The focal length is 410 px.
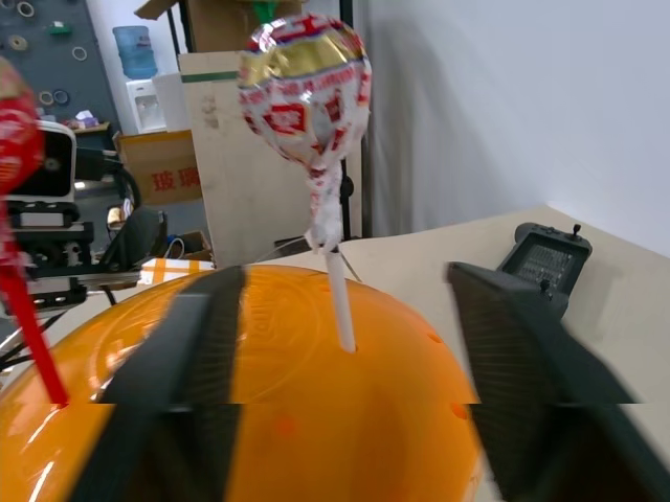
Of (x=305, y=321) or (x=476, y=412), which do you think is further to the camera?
(x=305, y=321)

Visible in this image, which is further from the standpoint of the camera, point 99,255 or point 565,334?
point 99,255

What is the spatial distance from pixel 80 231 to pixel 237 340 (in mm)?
181

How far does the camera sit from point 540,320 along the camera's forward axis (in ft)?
0.23

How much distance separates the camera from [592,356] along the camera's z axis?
0.07 m

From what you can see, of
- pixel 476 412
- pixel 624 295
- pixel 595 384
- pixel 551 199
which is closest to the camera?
pixel 595 384

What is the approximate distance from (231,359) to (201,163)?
3.196ft

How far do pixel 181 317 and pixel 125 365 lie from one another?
0.01 m

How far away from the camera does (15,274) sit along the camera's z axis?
0.08 meters

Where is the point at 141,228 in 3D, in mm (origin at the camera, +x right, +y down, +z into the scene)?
(-95, -11, 210)

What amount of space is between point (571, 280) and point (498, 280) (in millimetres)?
457

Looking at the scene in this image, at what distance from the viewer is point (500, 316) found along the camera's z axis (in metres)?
0.08

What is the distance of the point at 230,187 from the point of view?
1043mm

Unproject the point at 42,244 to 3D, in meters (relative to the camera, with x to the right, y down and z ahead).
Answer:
(-0.151, -0.003, 0.215)

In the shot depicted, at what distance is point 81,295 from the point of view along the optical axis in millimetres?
222

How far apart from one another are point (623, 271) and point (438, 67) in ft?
2.07

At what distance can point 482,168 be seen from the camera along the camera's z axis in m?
0.91

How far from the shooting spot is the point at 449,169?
1.01m

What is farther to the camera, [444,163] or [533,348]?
[444,163]

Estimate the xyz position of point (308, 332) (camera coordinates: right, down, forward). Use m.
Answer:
(-0.007, 0.028, 0.141)

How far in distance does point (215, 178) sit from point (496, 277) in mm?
998

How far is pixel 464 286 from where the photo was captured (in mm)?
96

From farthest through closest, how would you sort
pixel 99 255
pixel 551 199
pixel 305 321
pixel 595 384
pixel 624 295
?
pixel 551 199, pixel 624 295, pixel 99 255, pixel 305 321, pixel 595 384
